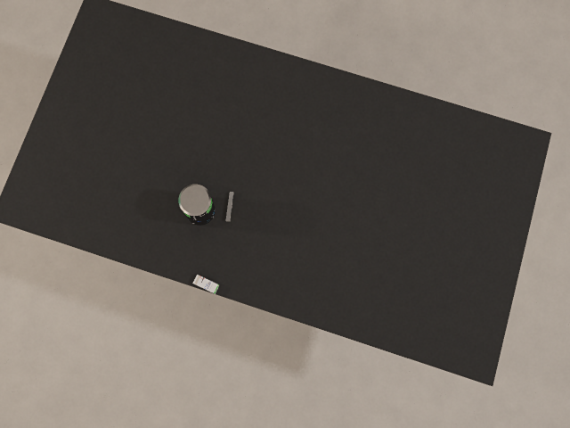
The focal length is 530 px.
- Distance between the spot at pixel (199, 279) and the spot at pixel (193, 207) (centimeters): 17.4
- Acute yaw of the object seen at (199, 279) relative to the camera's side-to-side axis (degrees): 24
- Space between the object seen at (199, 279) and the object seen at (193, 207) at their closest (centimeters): 10.9
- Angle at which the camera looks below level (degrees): 79
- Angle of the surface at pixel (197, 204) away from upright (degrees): 90
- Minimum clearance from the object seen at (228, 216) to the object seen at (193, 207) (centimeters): 2.7
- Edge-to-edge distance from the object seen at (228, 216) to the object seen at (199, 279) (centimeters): 13.3
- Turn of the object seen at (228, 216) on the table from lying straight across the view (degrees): 84
